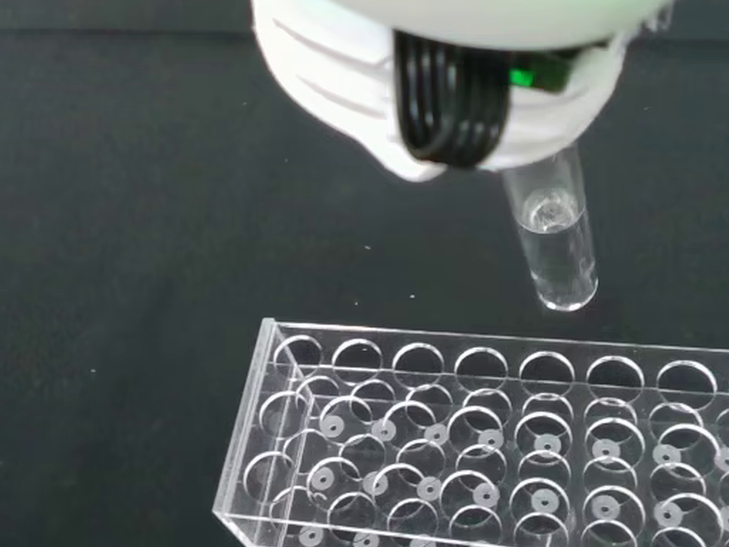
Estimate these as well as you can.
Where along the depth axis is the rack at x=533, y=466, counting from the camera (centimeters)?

Roughly 37.1 cm.

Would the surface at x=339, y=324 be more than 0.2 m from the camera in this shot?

yes

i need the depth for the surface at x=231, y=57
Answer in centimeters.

It's 55.2 cm away.

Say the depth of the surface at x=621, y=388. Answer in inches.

The depth is 15.1 in.

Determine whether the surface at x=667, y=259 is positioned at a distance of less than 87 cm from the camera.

yes

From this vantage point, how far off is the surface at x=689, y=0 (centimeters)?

Around 51.3 cm.

